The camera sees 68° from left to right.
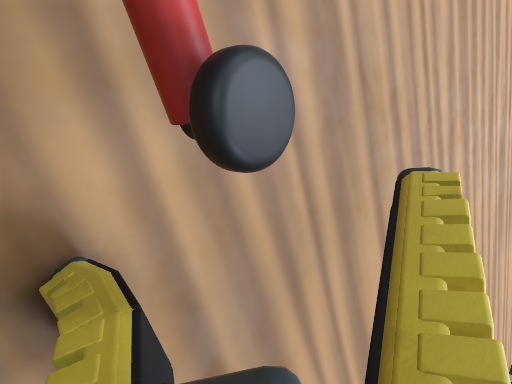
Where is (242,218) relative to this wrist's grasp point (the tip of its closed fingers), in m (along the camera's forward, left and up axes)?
(0.059, 0.006, 0.005)

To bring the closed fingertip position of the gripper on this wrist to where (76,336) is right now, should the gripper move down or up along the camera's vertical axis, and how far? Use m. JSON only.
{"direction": "down", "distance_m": 0.017}

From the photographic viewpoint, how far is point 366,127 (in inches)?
11.21

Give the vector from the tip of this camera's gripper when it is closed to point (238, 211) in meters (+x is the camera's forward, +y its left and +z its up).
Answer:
(0.056, 0.008, 0.009)

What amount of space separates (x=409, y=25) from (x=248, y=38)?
19.6 cm

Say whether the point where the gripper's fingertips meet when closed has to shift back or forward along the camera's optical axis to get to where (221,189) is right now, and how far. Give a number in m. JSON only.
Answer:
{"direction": "forward", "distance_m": 0.046}

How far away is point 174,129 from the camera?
6.45 inches

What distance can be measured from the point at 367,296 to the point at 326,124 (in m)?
0.158

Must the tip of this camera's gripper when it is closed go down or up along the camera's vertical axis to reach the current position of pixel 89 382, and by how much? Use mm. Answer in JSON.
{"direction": "down", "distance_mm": 22}

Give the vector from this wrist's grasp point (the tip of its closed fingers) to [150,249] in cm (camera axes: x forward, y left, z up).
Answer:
(2.1, 4.4, -0.6)

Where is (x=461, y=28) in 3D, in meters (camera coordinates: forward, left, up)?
(0.411, -0.223, 0.177)

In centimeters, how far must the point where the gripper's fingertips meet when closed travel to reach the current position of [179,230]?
4.5

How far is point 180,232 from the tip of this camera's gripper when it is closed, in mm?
45

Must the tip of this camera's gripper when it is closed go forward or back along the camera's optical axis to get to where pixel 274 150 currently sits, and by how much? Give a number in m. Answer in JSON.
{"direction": "back", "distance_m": 0.055}

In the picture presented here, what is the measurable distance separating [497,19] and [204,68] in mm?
585

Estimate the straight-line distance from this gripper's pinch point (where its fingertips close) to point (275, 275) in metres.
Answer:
0.091

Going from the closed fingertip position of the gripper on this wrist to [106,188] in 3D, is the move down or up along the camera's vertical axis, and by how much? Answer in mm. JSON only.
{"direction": "up", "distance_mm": 20}

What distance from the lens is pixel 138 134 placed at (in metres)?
0.152

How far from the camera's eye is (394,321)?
75 mm

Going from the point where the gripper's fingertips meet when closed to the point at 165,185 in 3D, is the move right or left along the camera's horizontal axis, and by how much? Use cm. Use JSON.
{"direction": "left", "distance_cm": 3.8}
